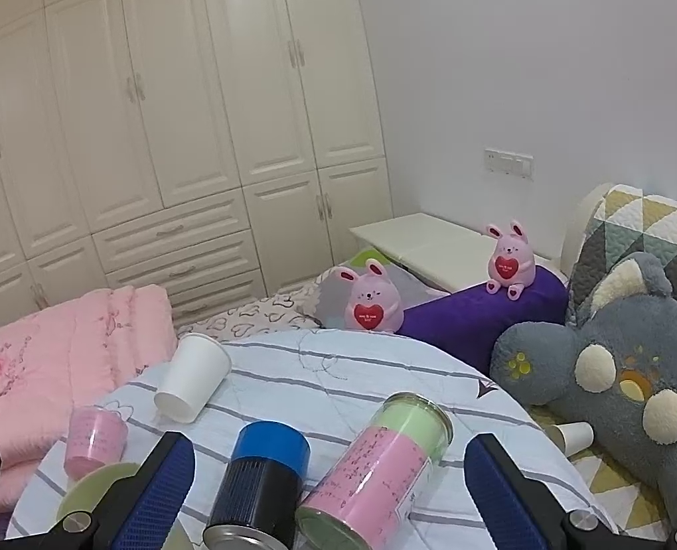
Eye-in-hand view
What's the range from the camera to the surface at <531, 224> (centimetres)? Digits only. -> 128.6
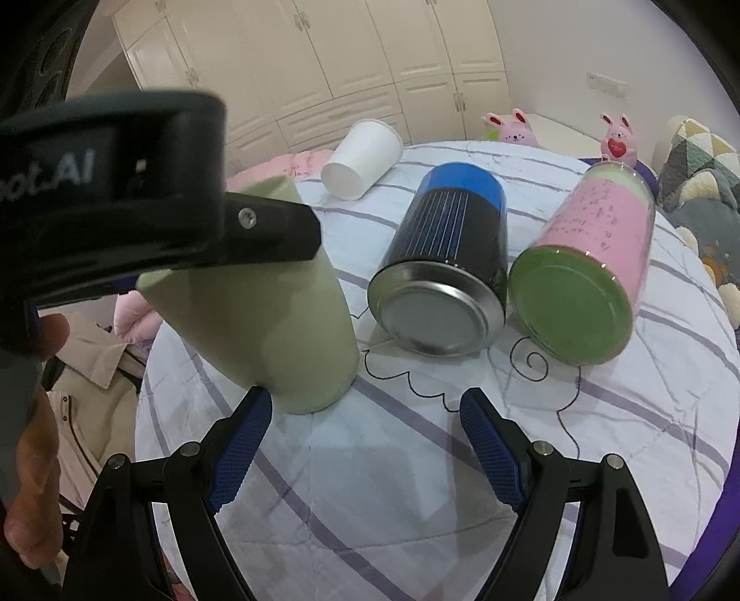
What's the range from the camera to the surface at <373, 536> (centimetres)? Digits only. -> 9.4
